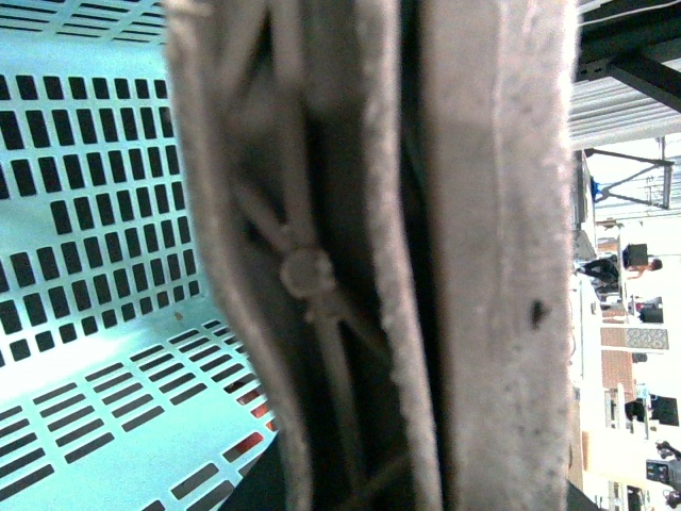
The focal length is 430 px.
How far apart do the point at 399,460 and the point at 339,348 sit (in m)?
0.021

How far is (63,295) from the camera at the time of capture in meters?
0.111

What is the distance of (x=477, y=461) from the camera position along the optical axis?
6.0 cm

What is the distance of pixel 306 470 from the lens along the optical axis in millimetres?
64

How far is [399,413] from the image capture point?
6.2 centimetres

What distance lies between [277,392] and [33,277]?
8.2 cm

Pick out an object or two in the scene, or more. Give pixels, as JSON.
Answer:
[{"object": "bright open hall", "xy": [628, 318]}]

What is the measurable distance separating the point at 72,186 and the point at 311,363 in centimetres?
8.4

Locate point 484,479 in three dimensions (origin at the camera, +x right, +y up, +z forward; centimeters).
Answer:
(2.1, -3.1, 6.0)

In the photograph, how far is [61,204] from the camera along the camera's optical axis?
4.18 inches

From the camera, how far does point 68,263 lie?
0.362ft

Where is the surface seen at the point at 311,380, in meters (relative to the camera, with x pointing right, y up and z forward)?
(-0.004, -0.018, 0.064)

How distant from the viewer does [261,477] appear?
6.6cm

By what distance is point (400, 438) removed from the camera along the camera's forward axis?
0.063m
